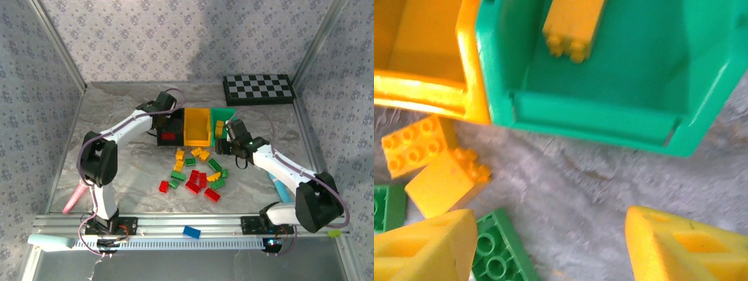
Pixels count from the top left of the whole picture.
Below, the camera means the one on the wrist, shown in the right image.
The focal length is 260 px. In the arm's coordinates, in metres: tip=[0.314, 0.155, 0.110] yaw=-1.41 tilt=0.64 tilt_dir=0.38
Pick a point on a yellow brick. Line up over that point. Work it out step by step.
Yellow brick: at (577, 9)
Spot straight below the gripper: (571, 195)
Offset right in the image ≈ 0.012 m
Offset up in the image ≈ 0.117 m
Image right, in the arm's axes = (cos(yaw), sin(yaw)) = (cos(-1.41), sin(-1.41)) = (0.160, -0.987)
Image up, in the arm's axes = (-sin(yaw), cos(yaw)) = (0.987, 0.160)
Move = offset right × image right + offset up × image up = 0.012 × (0.160, -0.987) + 0.117 × (0.987, 0.160) = (0.117, 0.007) m
Target = tip + move = (0.314, 0.155) + (0.117, 0.007) = (0.431, 0.162) m
Length of the move = √(0.117² + 0.007²) = 0.117 m
Lined up before moving (within 0.02 m)? 0.117 ≥ 0.02, so no
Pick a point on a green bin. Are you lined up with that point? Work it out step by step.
Green bin: at (706, 49)
Spot straight below the gripper: (571, 195)
Offset right in the image ≈ 0.075 m
Offset up in the image ≈ 0.075 m
Image right, in the arm's axes = (cos(yaw), sin(yaw)) = (cos(-1.41), sin(-1.41)) = (0.160, -0.987)
Image up, in the arm's axes = (-sin(yaw), cos(yaw)) = (0.987, 0.160)
Move = offset right × image right + offset up × image up = 0.075 × (0.160, -0.987) + 0.075 × (0.987, 0.160) = (0.086, -0.062) m
Target = tip + move = (0.314, 0.155) + (0.086, -0.062) = (0.400, 0.093) m
Length of the move = √(0.086² + (-0.062)²) = 0.106 m
Lined up (within 0.02 m)? 0.106 ≥ 0.02, so no
